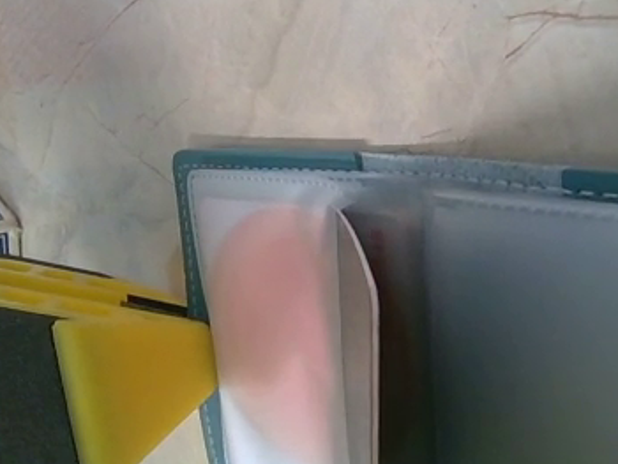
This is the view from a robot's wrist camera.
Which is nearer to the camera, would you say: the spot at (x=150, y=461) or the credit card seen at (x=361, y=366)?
credit card seen at (x=361, y=366)
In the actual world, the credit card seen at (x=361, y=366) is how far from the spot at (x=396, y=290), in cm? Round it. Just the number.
2
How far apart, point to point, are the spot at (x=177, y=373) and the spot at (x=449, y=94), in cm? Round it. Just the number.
8
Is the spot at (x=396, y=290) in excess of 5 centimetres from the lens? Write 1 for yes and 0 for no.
1
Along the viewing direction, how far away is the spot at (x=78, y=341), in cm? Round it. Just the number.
13
